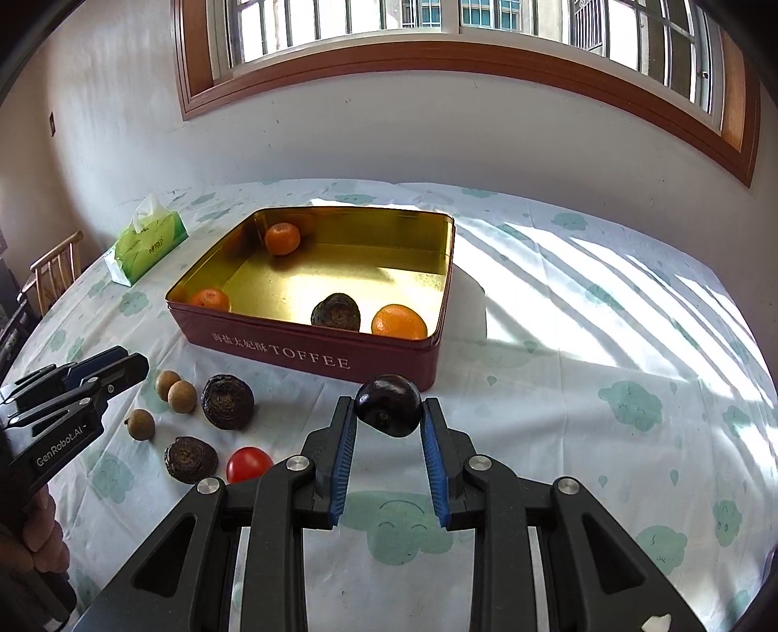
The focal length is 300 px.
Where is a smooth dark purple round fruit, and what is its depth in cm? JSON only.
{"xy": [389, 404], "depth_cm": 10.9}
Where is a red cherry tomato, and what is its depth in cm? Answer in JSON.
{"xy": [249, 465], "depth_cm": 14.0}
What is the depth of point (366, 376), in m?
0.20
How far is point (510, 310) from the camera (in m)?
0.25
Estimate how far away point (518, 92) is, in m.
0.39
